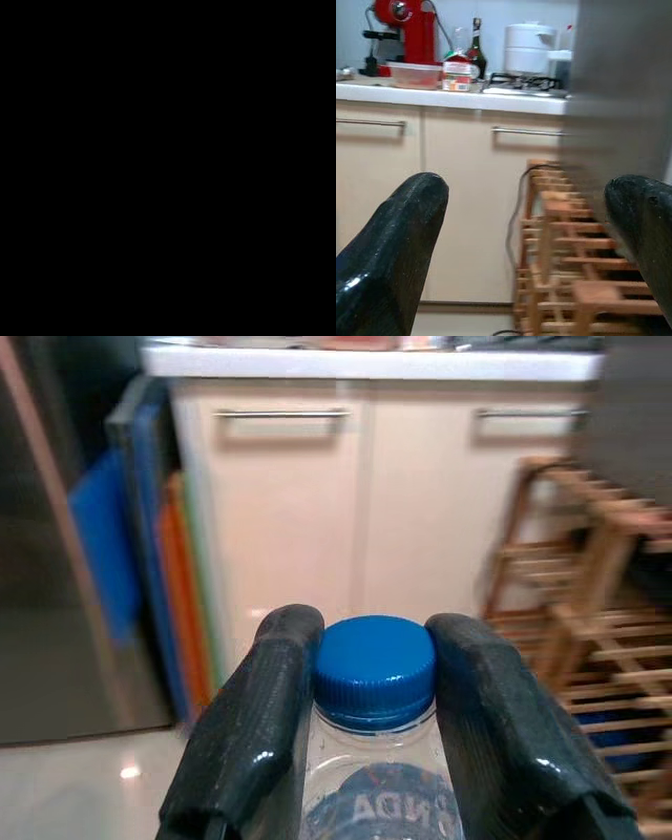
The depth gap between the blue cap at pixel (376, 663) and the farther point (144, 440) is 0.500 m.
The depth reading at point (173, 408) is 0.638 m.
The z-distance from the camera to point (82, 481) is 0.603 m.
